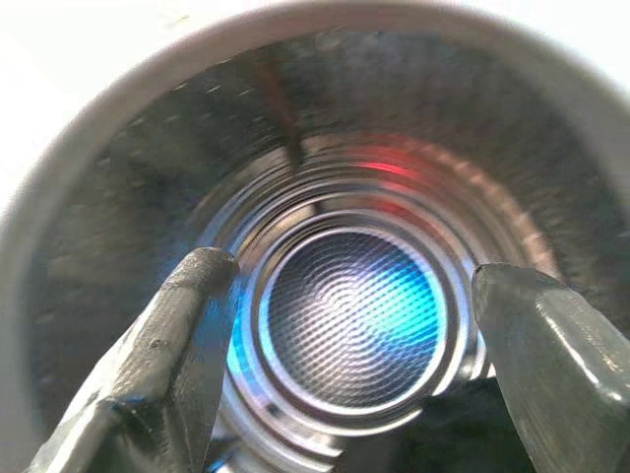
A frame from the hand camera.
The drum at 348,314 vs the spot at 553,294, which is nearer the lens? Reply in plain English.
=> The spot at 553,294, I think.
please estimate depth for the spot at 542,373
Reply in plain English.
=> About 6.8 cm from the camera.
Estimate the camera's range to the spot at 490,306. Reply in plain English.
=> The depth is 9.0 cm.
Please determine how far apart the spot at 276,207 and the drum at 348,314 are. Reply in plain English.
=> That's roughly 22.9 cm.
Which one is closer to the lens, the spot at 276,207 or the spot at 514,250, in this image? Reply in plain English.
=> The spot at 514,250, I think.
